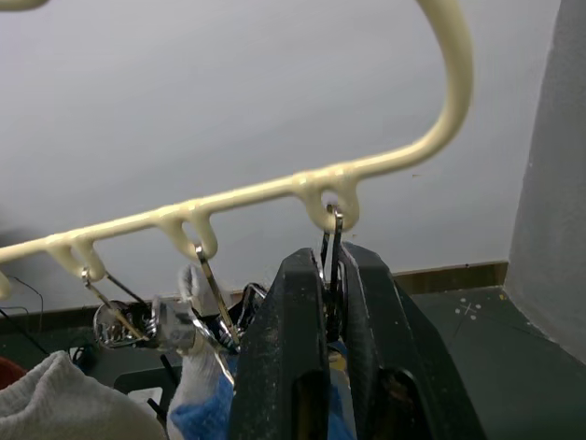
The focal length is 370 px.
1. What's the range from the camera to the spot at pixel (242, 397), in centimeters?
About 6.1 centimeters.
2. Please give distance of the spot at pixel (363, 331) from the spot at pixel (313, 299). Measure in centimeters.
About 1.1 centimeters, straight-line.
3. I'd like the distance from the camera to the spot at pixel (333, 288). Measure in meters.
Roughly 0.091 meters from the viewpoint.
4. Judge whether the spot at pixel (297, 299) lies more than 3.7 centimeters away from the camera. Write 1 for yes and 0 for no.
1
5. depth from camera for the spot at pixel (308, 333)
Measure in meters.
It's 0.066 meters away.
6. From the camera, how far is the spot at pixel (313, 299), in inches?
It's 2.9 inches away.
